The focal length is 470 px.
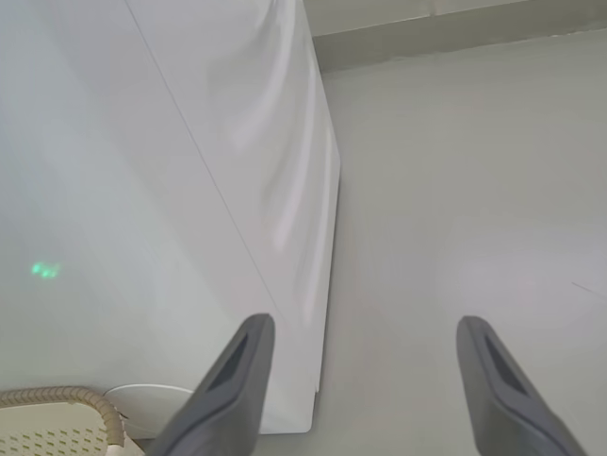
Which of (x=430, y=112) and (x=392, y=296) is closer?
(x=392, y=296)

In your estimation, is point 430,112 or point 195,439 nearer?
point 195,439

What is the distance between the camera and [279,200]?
40.0cm

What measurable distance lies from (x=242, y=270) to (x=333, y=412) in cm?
21.4

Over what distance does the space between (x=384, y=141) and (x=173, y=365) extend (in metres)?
0.541

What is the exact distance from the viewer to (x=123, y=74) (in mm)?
211

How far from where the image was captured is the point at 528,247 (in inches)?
20.67

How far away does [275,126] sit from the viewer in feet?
1.381

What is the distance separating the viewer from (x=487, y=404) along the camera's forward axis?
0.256ft

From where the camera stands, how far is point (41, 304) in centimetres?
29.6

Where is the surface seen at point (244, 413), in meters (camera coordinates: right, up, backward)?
(-0.011, -0.033, -0.081)

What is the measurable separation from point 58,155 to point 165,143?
4.5 centimetres

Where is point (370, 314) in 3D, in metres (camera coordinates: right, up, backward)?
(0.076, -0.099, -0.515)

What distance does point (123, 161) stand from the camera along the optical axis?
0.707 ft

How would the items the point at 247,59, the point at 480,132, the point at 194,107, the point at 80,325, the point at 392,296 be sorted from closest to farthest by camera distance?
1. the point at 194,107
2. the point at 80,325
3. the point at 247,59
4. the point at 392,296
5. the point at 480,132

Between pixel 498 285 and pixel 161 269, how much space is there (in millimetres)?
380

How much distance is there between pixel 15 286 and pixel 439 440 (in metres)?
0.346

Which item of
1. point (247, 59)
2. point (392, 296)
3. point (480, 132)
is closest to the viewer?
point (247, 59)

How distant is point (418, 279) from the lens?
535mm

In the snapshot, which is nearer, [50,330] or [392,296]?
[50,330]

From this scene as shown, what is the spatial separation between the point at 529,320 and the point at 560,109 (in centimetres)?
41.2

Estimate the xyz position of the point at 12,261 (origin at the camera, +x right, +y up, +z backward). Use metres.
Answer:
(-0.160, -0.019, -0.270)

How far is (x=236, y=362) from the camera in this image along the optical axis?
0.091 m
